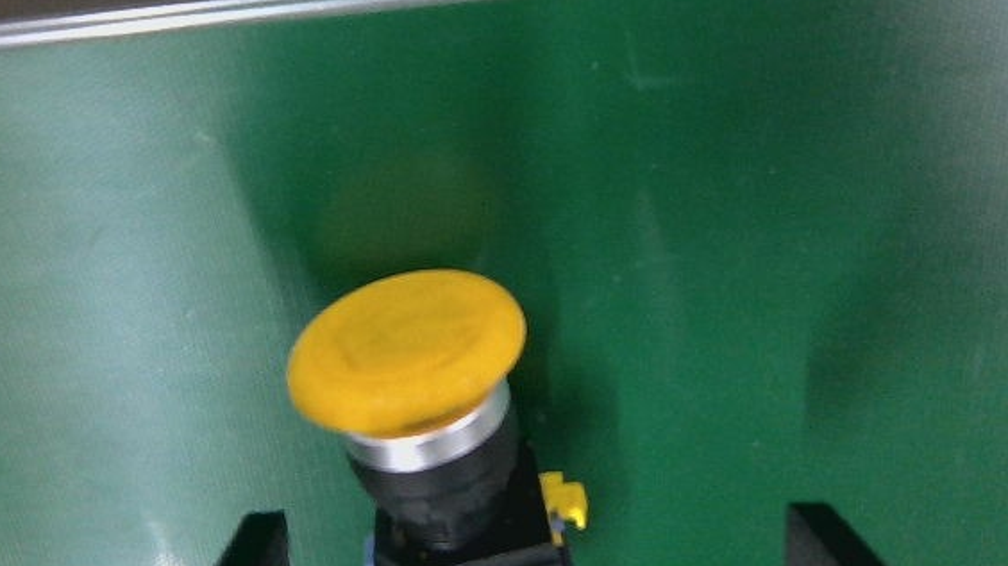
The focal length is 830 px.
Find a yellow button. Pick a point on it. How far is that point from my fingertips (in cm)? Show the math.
Where the fingertips would meet: at (531, 527), depth: about 16.0 cm
Yellow button: at (408, 352), depth: about 13.0 cm
Forward = object depth - fingertip depth = 13.0 - 16.0 = -3.0 cm
Right of the fingertips: about -2.1 cm
Down from the fingertips: about -3.8 cm
Distance = sqrt(forward^2 + right^2 + down^2) = sqrt((-3.0)^2 + (-2.1)^2 + (-3.8)^2) = 5.3 cm
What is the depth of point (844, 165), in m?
0.14
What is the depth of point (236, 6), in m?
0.13
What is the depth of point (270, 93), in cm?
13.2
